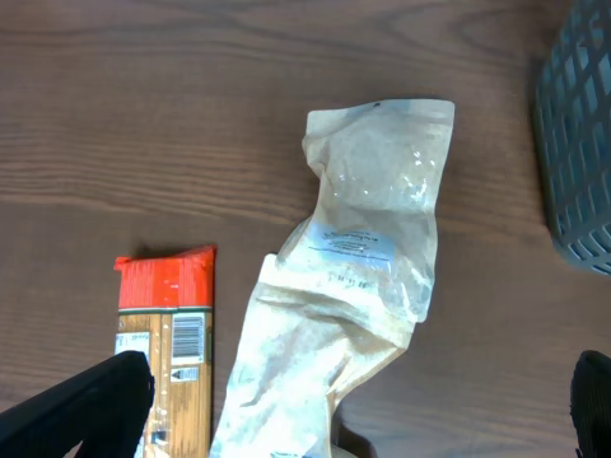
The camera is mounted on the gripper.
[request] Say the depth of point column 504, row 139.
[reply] The depth is 41.6 centimetres.
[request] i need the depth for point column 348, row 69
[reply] Somewhere near 46.2 centimetres.
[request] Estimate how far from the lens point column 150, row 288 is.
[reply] Close to 37.8 centimetres.
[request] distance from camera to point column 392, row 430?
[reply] 35.7 centimetres from the camera.
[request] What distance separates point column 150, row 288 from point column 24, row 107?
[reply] About 29.0 centimetres.
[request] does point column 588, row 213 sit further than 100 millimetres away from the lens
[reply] yes
